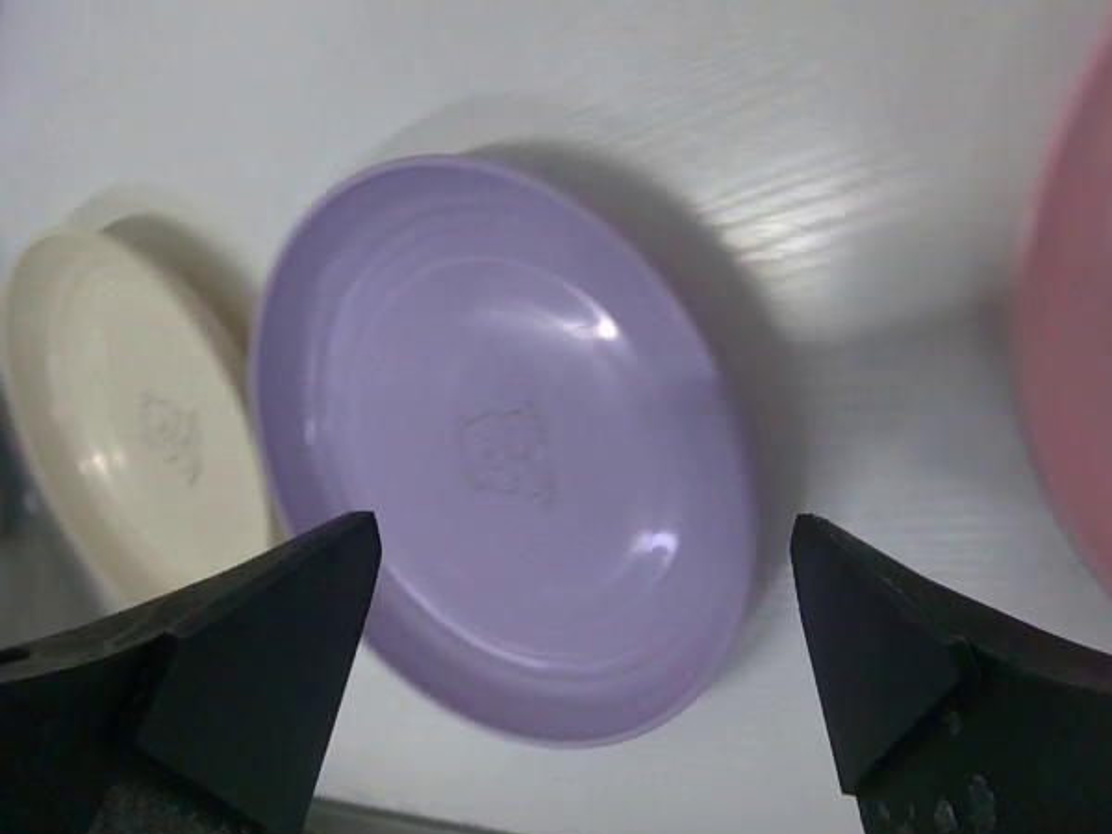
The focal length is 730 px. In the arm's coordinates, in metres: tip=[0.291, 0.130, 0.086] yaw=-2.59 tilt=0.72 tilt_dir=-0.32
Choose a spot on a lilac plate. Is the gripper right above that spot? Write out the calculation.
Lilac plate: pixel (479, 371)
Going straight down, the gripper lands at: (721, 428)
Offset right in the picture ≈ -0.087 m
Offset up in the picture ≈ 0.005 m
Picture right, in the arm's axes = (cos(yaw), sin(yaw)) = (cos(-2.59), sin(-2.59)) = (-0.852, -0.524)
Picture up, in the arm's axes = (-sin(yaw), cos(yaw)) = (0.524, -0.852)
Move = offset right × picture right + offset up × picture up = -0.087 × (-0.852, -0.524) + 0.005 × (0.524, -0.852) = (0.077, 0.041) m
New position = tip + move = (0.291, 0.130) + (0.077, 0.041) = (0.368, 0.171) m
Length of the move = √(0.077² + 0.041²) = 0.087 m
Lined up (within 0.02 m)? 0.087 ≥ 0.02, so no
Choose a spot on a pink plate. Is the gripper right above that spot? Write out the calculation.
Pink plate: pixel (1101, 306)
Going straight down, the gripper lands at: (721, 428)
Offset right in the picture ≈ 0.086 m
Offset up in the picture ≈ 0.043 m
Picture right, in the arm's axes = (cos(yaw), sin(yaw)) = (cos(-2.59), sin(-2.59)) = (-0.852, -0.524)
Picture up, in the arm's axes = (-sin(yaw), cos(yaw)) = (0.524, -0.852)
Move = offset right × picture right + offset up × picture up = 0.086 × (-0.852, -0.524) + 0.043 × (0.524, -0.852) = (-0.051, -0.082) m
New position = tip + move = (0.291, 0.130) + (-0.051, -0.082) = (0.240, 0.048) m
Length of the move = √((-0.051)² + (-0.082)²) = 0.097 m
Lined up (within 0.02 m)? 0.097 ≥ 0.02, so no
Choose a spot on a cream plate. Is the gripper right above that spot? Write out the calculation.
Cream plate: pixel (121, 371)
Going straight down, the gripper lands at: (721, 428)
Offset right in the picture ≈ -0.314 m
Offset up in the picture ≈ -0.022 m (measured parallel to the ground, though from here the point appears above the landing spot)
Picture right, in the arm's axes = (cos(yaw), sin(yaw)) = (cos(-2.59), sin(-2.59)) = (-0.852, -0.524)
Picture up, in the arm's axes = (-sin(yaw), cos(yaw)) = (0.524, -0.852)
Move = offset right × picture right + offset up × picture up = -0.314 × (-0.852, -0.524) + (-0.022) × (0.524, -0.852) = (0.256, 0.183) m
New position = tip + move = (0.291, 0.130) + (0.256, 0.183) = (0.547, 0.313) m
Length of the move = √(0.256² + 0.183²) = 0.315 m
Lined up (within 0.02 m)? 0.315 ≥ 0.02, so no
